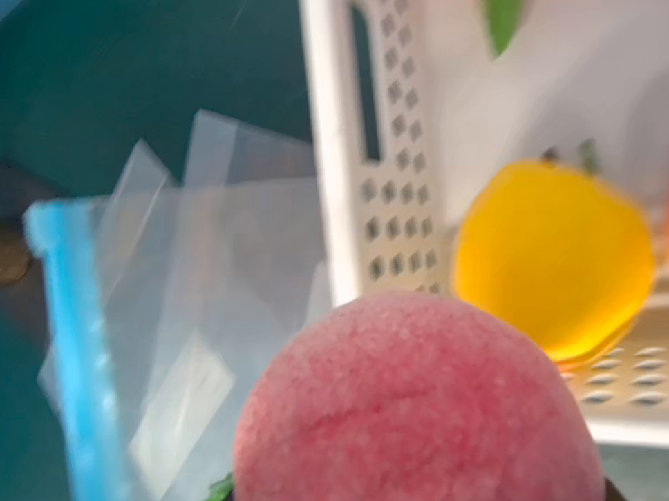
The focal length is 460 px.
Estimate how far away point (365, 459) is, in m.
0.068
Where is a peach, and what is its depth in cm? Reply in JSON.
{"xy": [419, 476], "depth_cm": 6.6}
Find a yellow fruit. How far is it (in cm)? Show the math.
Position in the image: (552, 252)
Endpoints: (474, 202), (638, 311)
Size in pixels = sqrt((638 - 474)^2 + (311 - 202)^2) = 197 px
Physical size ≈ 6.6 cm
Distance from the camera = focal length * physical size / size in pixels = 460 * 6.6 / 197 = 15.4 cm
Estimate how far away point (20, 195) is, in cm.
47.3
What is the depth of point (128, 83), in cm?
37.8
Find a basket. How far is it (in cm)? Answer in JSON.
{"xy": [663, 51], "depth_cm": 19.4}
